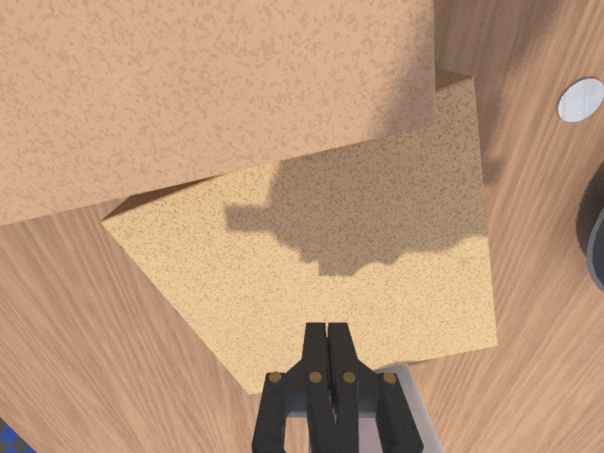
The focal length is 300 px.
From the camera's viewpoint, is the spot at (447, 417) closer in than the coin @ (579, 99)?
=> Nope.
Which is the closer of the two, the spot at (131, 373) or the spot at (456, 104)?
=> The spot at (456, 104).
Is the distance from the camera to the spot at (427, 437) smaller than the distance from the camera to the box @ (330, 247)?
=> Nope.
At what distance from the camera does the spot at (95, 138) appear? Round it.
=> 3 inches.
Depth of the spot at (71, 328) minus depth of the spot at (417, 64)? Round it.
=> 7 inches.
